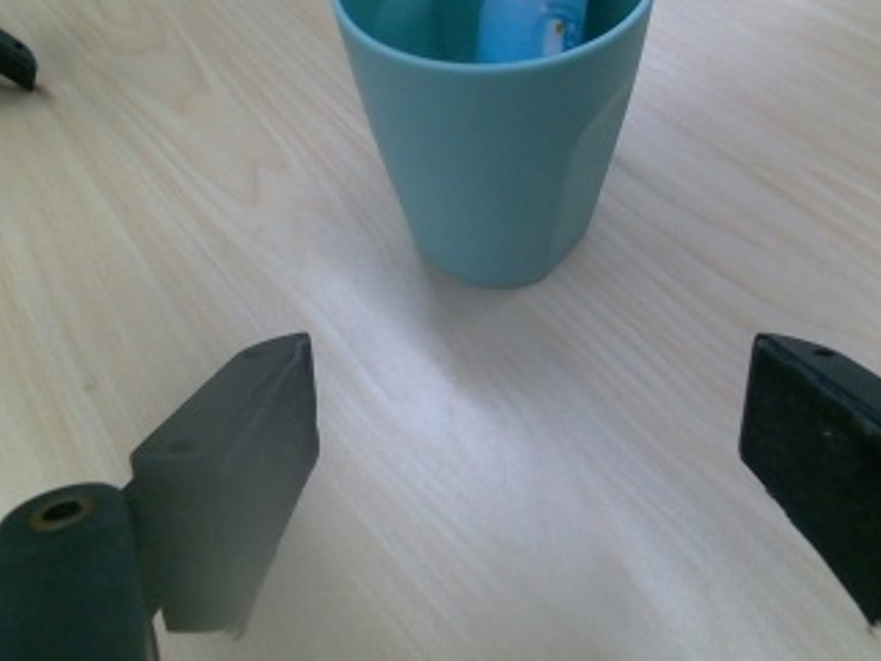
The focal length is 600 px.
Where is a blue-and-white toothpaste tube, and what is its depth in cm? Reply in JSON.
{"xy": [529, 28], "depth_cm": 15.8}
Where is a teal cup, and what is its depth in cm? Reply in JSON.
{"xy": [496, 133], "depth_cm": 15.1}
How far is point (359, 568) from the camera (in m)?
0.18
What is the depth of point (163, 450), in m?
0.07
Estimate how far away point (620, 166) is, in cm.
25.5
